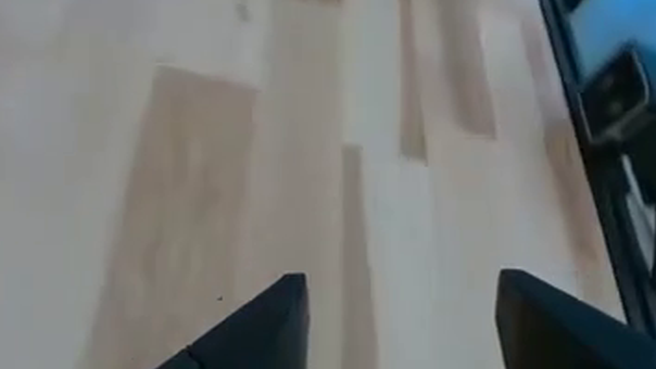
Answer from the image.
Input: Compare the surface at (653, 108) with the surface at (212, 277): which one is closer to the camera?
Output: surface at (212, 277)
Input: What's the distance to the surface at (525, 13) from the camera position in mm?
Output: 403
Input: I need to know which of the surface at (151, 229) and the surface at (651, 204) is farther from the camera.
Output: surface at (651, 204)
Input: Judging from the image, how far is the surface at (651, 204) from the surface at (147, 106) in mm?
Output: 252
